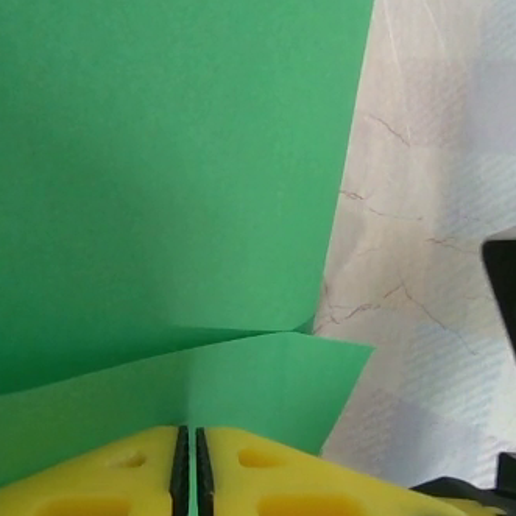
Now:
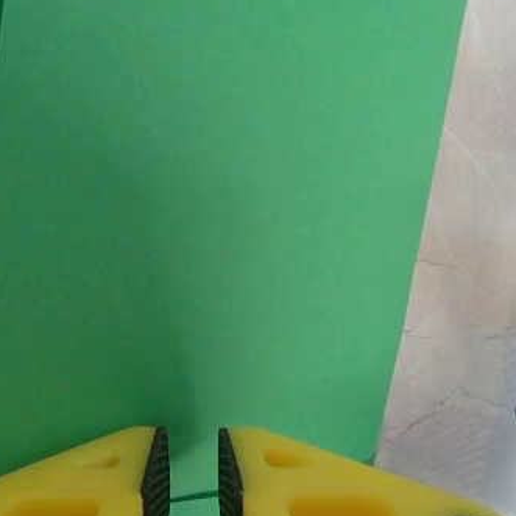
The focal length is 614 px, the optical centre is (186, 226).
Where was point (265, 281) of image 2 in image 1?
[227, 65]
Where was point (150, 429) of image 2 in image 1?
on the gripper
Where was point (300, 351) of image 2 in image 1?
[256, 171]
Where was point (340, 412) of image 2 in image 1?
[291, 264]
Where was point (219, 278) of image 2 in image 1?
[176, 36]
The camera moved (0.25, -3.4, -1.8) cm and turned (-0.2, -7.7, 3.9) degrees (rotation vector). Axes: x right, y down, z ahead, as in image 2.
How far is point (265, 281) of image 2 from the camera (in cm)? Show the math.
In image 1: (227, 65)
Lens distortion: small
With the camera's turn undone = (227, 65) rotated by (0.2, 7.7, -3.9) degrees = (300, 55)
Parallax in y = 55 - 281 = -226 px
Pixels from centre = 55 - 226 = -171 px
Depth = (focal length * move down - pixels from centre * move ahead) / parallax = (614 * (-3.4) - (-171) * (-1.8)) / (-226) = (-2087.6 - 307.8) / (-226) = -2395.4 / (-226) = 10.6 cm
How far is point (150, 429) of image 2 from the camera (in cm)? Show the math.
In image 1: it moves with the camera, so can't triangulate
Depth by eye: about 8.7 cm
